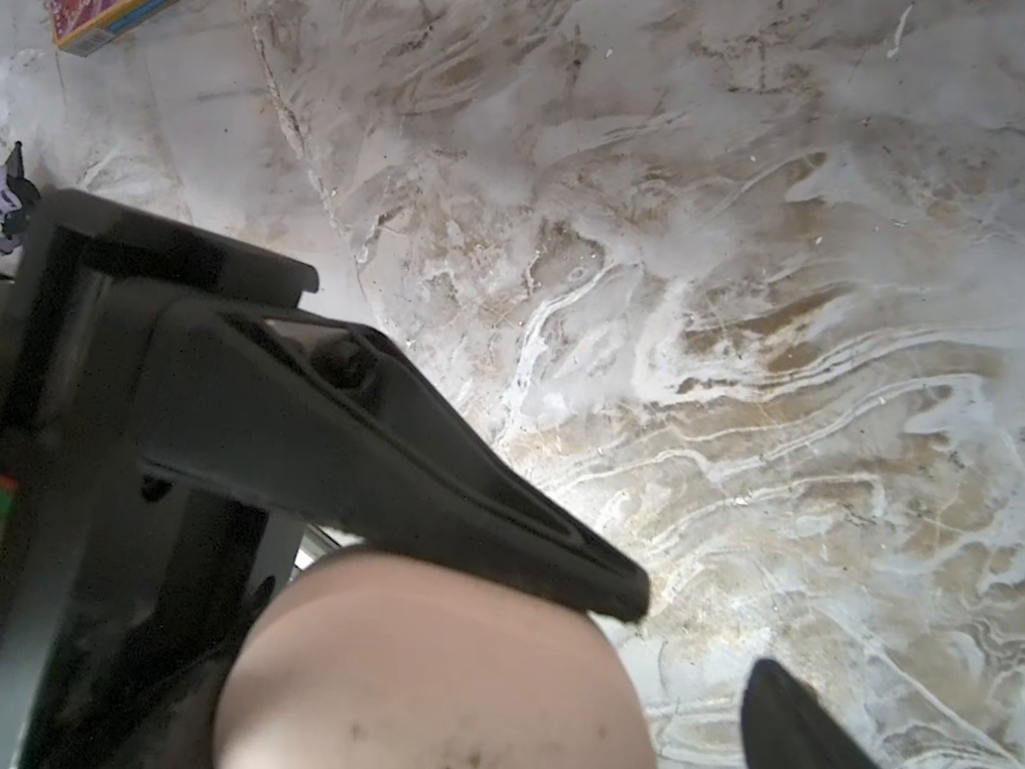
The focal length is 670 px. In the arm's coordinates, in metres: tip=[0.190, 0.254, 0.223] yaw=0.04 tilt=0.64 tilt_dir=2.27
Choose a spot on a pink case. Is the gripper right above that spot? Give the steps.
Pink case: pixel (430, 709)
Going straight down, the gripper lands at: (484, 699)
Gap right in the image ≈ -0.004 m
Gap up in the image ≈ 0.002 m
Image right, in the arm's axes = (cos(yaw), sin(yaw)) = (cos(0.04), sin(0.04)) = (0.999, 0.040)
Image up, in the arm's axes = (-sin(yaw), cos(yaw)) = (-0.040, 0.999)
Move = gap right · image right + gap up · image up = -0.004 · (0.999, 0.040) + 0.002 · (-0.040, 0.999) = (-0.004, 0.002) m
Goal = tip + move = (0.190, 0.254) + (-0.004, 0.002) = (0.186, 0.256) m
Length of the move = √((-0.004)² + 0.002²) = 0.004 m
Lined up (within 0.02 m)? 0.004 < 0.02, so yes
